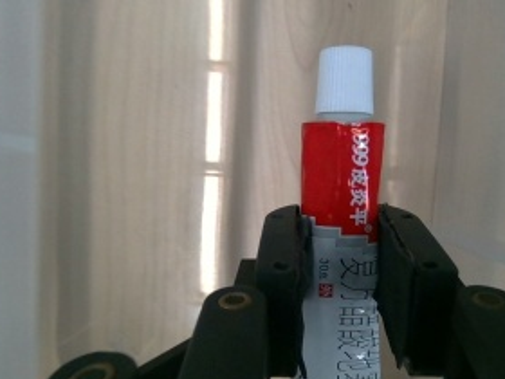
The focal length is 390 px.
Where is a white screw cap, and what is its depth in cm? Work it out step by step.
Position in the image: (345, 80)
Edges: (344, 46), (344, 120)
Apparent span = 120 - 46 = 74 px
Physical span ≈ 1.7 cm
Distance = focal length × physical span / apparent span = 390 × 1.7 / 74 = 9.0 cm
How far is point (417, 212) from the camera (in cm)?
18.7
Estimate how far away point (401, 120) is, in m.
0.18
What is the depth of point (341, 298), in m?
0.10
